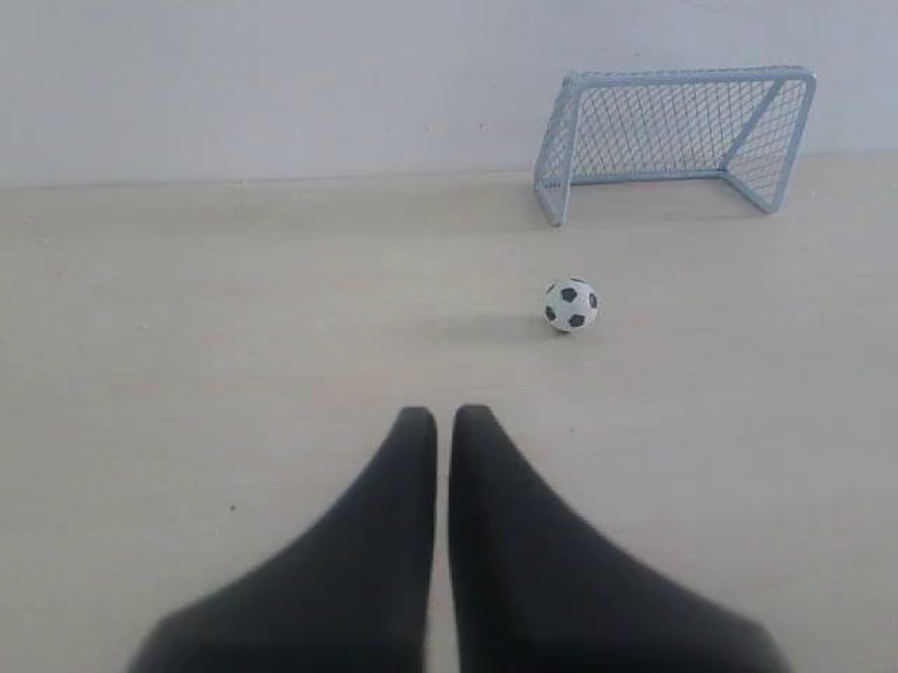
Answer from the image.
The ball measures 35 millimetres across.
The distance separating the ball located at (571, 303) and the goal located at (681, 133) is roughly 327 millimetres.
